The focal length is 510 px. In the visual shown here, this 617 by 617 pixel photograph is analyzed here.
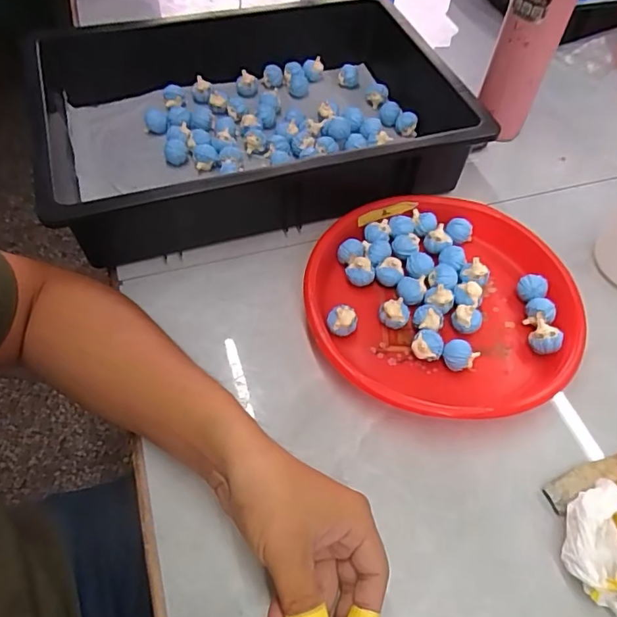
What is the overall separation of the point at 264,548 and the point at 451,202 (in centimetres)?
39.7

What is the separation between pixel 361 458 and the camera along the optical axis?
41.2cm

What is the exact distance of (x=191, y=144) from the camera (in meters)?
0.594

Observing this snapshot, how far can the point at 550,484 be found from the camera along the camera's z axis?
40.0 centimetres

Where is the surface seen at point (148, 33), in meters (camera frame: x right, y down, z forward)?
(-0.189, -0.326, 0.615)

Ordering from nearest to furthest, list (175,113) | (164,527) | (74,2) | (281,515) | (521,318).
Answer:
1. (281,515)
2. (164,527)
3. (521,318)
4. (175,113)
5. (74,2)

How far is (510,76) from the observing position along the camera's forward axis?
60.0 centimetres

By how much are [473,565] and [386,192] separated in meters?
0.371

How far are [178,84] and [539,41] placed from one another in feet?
1.388

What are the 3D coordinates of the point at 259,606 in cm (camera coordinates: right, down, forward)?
(-3.4, 20.5, 34.5)

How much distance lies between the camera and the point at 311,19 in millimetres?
663

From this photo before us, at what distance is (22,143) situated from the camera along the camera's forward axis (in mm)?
1710

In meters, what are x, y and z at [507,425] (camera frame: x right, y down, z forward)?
(0.167, 0.098, 0.422)

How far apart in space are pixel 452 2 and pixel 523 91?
41.9 cm

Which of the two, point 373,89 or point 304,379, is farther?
point 373,89

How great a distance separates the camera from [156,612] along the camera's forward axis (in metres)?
0.348

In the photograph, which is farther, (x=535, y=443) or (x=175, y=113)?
(x=175, y=113)

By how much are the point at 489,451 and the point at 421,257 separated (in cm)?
19.7

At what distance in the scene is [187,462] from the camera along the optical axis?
36.8 cm

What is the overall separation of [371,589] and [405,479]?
10.0 cm

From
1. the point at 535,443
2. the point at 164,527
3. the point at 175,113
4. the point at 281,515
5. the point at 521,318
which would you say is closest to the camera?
the point at 281,515

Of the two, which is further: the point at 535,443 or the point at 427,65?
the point at 427,65

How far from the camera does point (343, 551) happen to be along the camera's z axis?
1.081 ft
